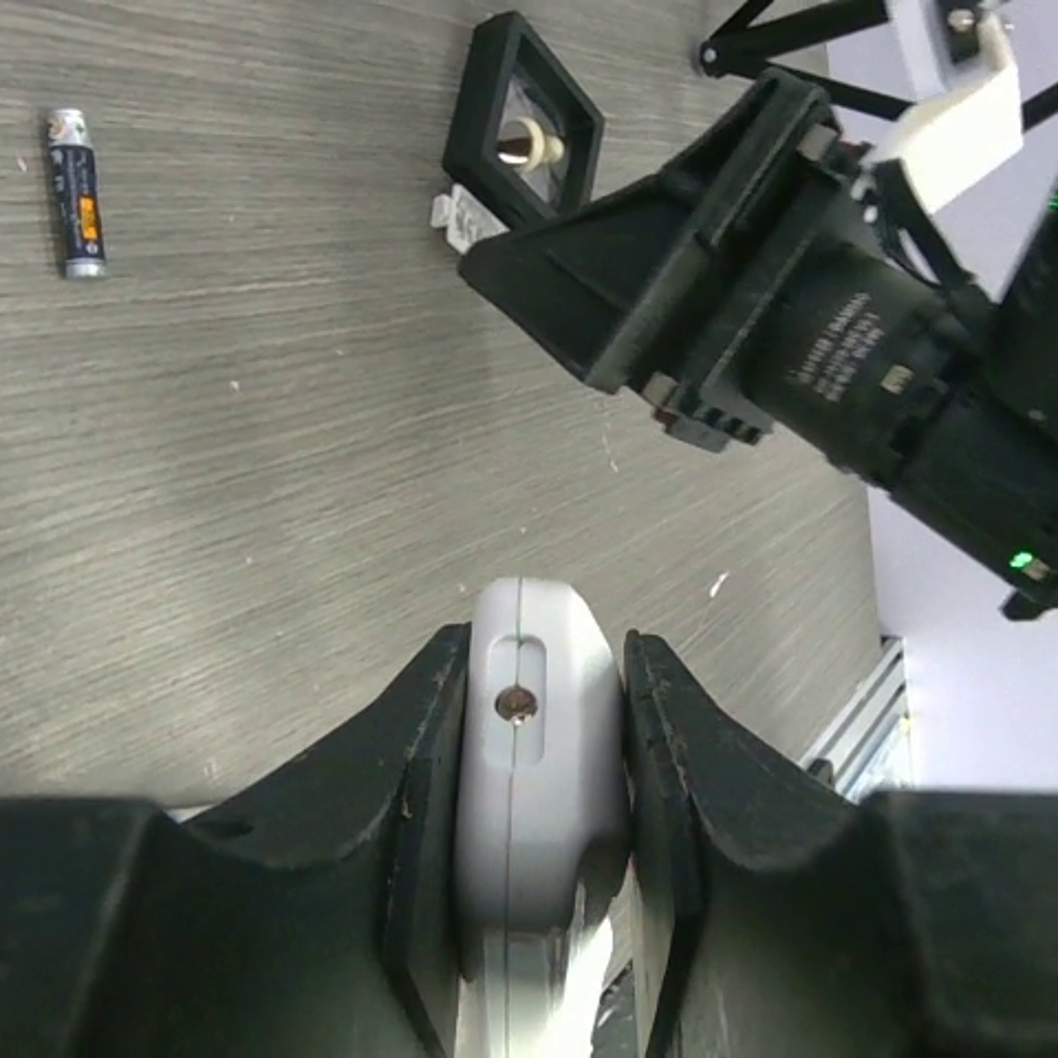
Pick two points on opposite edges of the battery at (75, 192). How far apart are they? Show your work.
True span ~ 4.2 cm
Edges: (65, 108), (86, 276)
Apparent span = sqrt((86 - 65)**2 + (276 - 108)**2) = 169 px
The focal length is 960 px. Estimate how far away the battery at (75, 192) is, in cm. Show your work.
Distance from the camera = focal length * true span / apparent span = 960 * 4.2 / 169 = 23.9 cm
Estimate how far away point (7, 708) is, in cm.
23.3
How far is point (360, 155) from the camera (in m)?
0.329
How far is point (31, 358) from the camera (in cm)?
23.8
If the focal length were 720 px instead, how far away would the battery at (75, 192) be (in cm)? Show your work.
Distance from the camera = focal length * true span / apparent span = 720 * 4.2 / 169 = 17.9 cm
